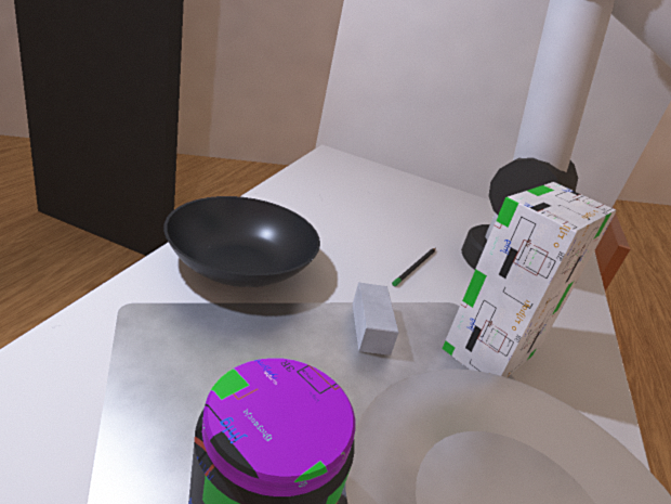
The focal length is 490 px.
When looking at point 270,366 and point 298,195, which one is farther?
point 298,195

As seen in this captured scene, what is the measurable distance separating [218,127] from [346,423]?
2455 mm

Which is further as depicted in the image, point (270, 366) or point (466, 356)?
point (466, 356)

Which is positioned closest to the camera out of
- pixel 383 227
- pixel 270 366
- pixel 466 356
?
pixel 270 366

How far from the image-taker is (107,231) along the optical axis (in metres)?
1.734

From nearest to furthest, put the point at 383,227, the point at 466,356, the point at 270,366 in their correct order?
the point at 270,366
the point at 466,356
the point at 383,227

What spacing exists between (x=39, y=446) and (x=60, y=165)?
1609 millimetres

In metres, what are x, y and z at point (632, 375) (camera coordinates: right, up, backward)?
(1.051, -0.436, -1.721)

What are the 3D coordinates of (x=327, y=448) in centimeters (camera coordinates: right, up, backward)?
(-0.4, -10.0, -24.9)

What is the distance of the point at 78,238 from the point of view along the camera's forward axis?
1728 mm

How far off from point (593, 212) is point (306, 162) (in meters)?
0.533

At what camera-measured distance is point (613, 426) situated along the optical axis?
449 mm

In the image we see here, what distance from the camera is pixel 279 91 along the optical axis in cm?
249.8

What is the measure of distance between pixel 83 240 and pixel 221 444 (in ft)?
5.631

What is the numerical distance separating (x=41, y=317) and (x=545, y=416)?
4.570ft

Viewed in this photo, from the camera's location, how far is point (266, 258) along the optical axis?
56.1cm

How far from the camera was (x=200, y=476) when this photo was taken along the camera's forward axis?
0.250m

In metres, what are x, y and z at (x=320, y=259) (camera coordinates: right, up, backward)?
(-0.018, -0.009, -0.591)

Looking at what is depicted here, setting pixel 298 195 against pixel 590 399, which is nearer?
pixel 590 399

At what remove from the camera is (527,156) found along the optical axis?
0.582 m

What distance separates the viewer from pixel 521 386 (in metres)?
0.439

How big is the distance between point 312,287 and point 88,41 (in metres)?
1.309

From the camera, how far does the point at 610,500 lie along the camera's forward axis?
0.369m
